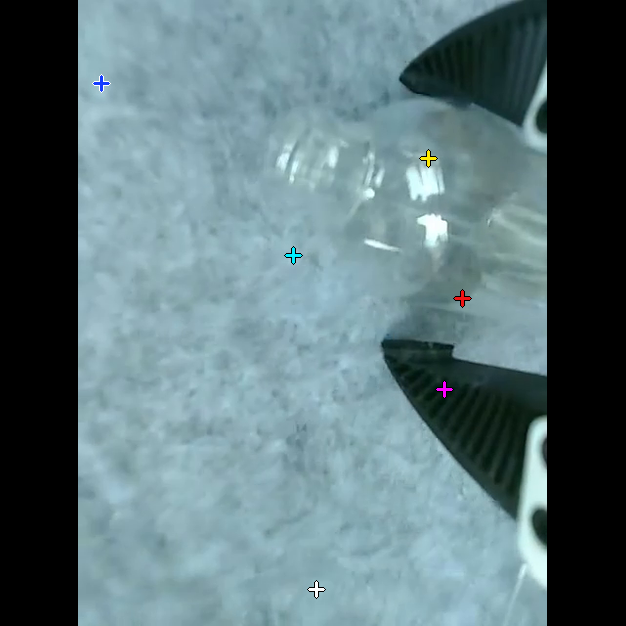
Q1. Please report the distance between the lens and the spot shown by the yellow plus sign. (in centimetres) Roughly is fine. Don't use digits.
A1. eleven centimetres

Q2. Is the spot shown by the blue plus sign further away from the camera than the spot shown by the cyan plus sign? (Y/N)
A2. N

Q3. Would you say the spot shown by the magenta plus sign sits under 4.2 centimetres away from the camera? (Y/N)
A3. N

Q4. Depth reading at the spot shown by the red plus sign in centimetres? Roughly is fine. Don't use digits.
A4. twelve centimetres

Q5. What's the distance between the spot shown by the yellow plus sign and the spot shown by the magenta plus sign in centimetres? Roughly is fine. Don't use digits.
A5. six centimetres

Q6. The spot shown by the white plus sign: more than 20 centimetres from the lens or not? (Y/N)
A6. N

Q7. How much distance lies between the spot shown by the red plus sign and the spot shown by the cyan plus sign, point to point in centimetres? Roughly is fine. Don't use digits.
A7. five centimetres

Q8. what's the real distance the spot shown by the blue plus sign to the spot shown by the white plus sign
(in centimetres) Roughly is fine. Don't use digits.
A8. twelve centimetres

